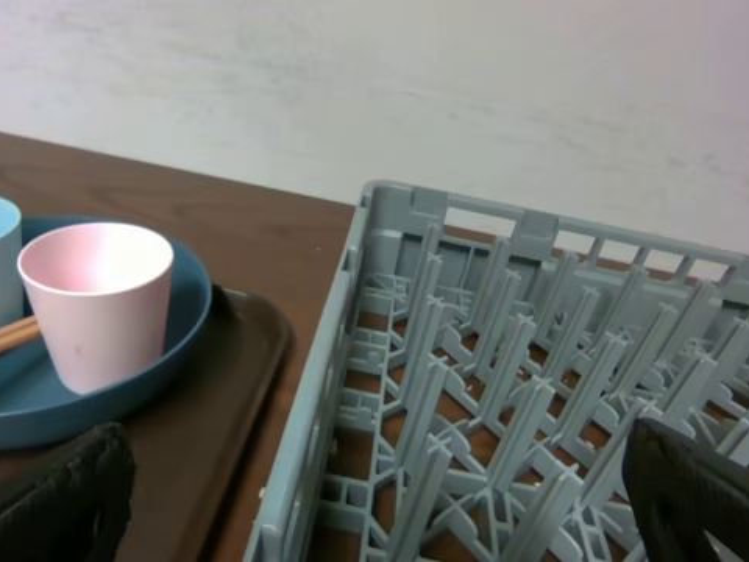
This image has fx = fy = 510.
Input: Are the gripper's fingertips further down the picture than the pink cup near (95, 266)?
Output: yes
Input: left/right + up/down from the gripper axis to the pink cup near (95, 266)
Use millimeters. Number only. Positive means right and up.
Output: (-166, -49)
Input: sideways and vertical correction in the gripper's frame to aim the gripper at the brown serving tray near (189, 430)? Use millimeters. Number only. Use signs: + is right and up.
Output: (-103, -130)
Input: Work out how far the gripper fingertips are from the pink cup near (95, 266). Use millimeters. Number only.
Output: 270
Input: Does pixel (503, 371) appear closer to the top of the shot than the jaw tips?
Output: yes
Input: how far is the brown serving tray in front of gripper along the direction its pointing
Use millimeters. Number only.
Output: 157
